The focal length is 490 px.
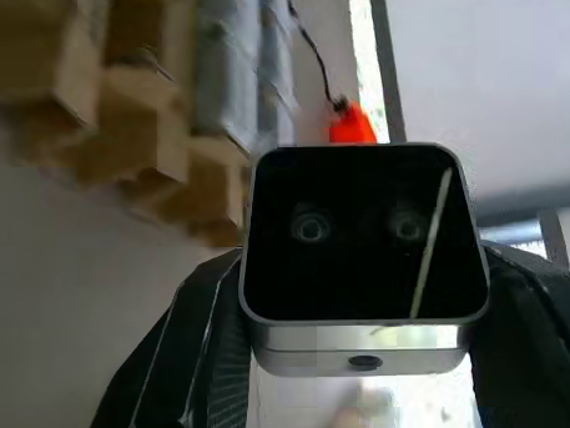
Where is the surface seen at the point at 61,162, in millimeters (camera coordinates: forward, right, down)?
(175, -77, -18)

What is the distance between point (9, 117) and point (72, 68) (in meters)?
0.032

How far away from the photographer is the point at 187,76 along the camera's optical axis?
198 millimetres

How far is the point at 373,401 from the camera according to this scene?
37.9 centimetres

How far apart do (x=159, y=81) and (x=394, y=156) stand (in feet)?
0.369

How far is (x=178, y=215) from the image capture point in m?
0.215

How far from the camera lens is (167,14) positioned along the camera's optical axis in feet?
0.629

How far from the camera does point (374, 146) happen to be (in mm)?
97

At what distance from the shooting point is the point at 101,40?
0.527 ft

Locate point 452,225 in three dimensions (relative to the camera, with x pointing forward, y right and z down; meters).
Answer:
(0.090, 0.031, 0.002)

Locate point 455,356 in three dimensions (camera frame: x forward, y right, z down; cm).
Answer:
(8.8, 3.1, 2.6)

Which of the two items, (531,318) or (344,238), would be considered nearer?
(531,318)

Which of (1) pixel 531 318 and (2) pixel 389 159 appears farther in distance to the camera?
(2) pixel 389 159

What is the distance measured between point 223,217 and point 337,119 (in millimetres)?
350

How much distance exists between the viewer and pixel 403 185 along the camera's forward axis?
0.096 metres

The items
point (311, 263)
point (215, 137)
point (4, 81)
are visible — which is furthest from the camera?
point (215, 137)

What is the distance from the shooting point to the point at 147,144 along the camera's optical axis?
0.172m

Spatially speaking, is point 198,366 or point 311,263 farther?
point 311,263

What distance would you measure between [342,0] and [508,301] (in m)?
0.652

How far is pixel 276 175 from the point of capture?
0.097 m

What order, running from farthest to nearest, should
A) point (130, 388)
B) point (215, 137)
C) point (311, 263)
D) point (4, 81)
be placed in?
1. point (215, 137)
2. point (4, 81)
3. point (311, 263)
4. point (130, 388)

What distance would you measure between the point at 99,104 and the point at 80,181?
28 mm
